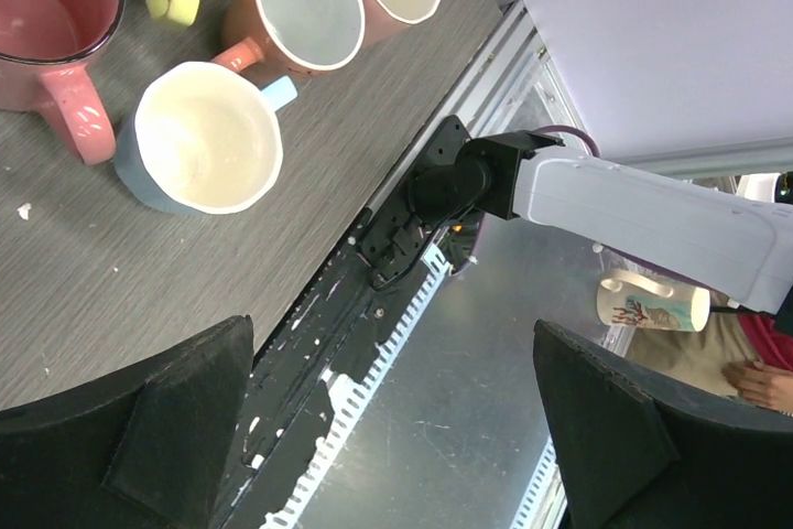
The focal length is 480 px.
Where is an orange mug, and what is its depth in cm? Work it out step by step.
Position in the image: (301, 35)
Edge pixels: (223, 39), (362, 39)
Apparent span = 362 - 223 = 139 px
Physical span ≈ 9.9 cm
Distance = focal length · physical span / apparent span = 480 · 9.9 / 139 = 34.2 cm
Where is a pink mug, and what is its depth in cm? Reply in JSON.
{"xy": [19, 43], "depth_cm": 29.1}
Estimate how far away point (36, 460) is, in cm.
6.1
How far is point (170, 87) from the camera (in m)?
0.259
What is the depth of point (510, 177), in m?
0.388
